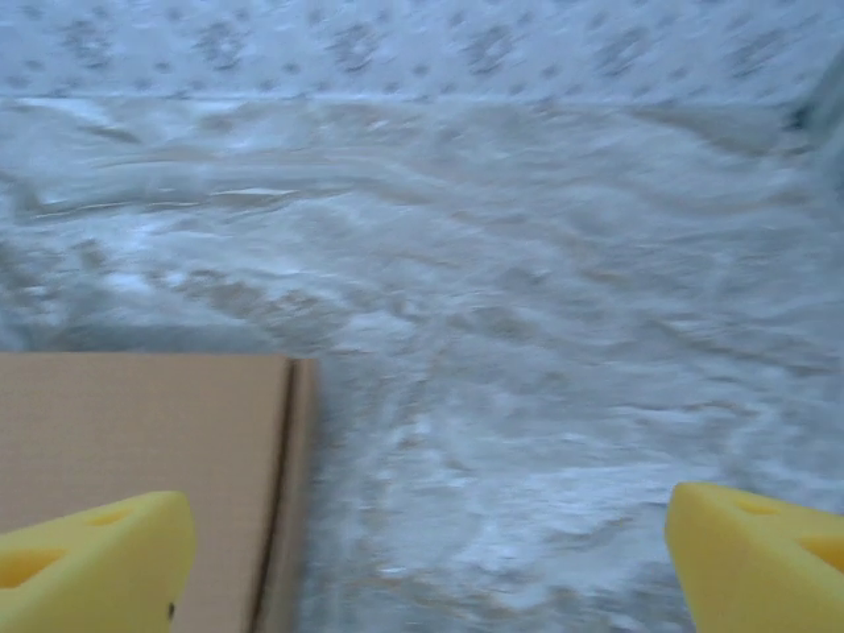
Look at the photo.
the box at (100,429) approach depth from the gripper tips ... 0.130 meters
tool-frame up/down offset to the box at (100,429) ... down 0.081 meters
